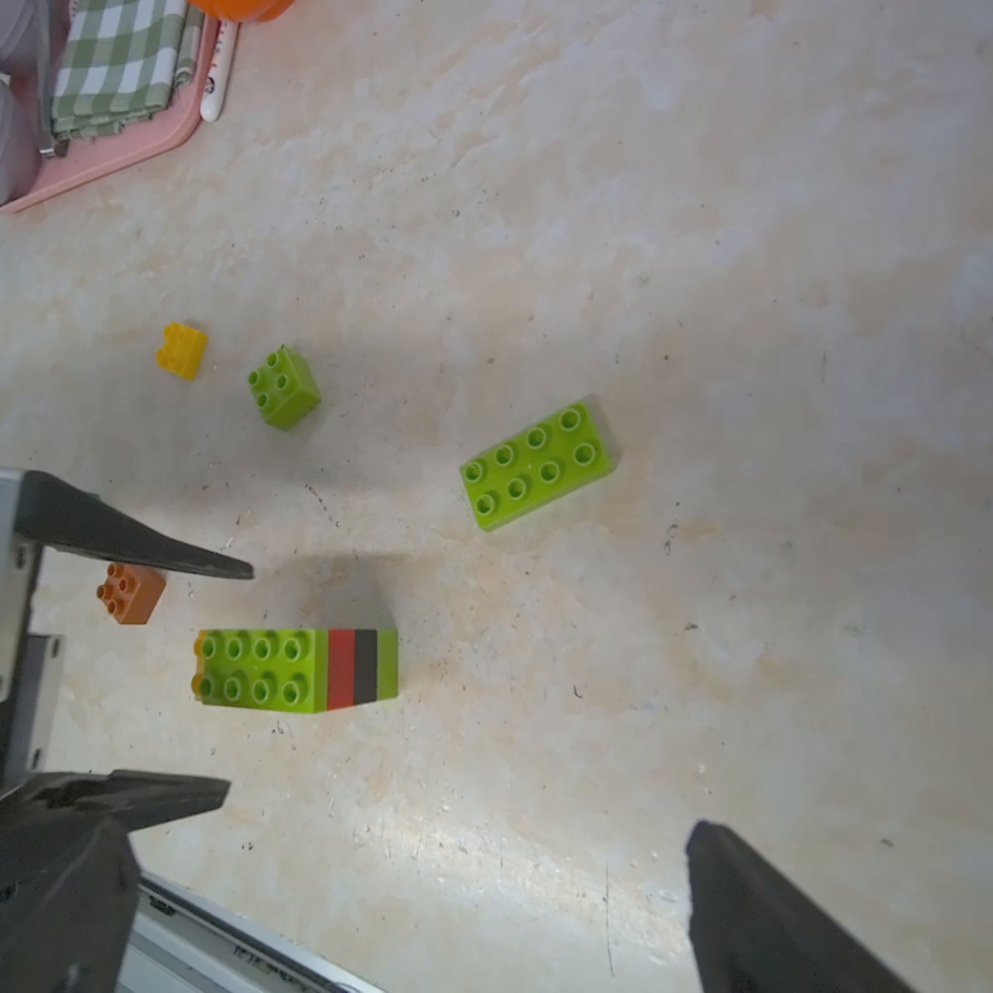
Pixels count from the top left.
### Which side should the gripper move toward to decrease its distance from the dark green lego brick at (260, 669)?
Left.

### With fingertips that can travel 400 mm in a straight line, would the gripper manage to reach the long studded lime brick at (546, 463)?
Yes.

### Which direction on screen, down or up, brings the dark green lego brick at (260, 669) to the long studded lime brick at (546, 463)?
Up.

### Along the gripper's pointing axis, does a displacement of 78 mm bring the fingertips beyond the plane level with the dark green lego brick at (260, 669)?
No.

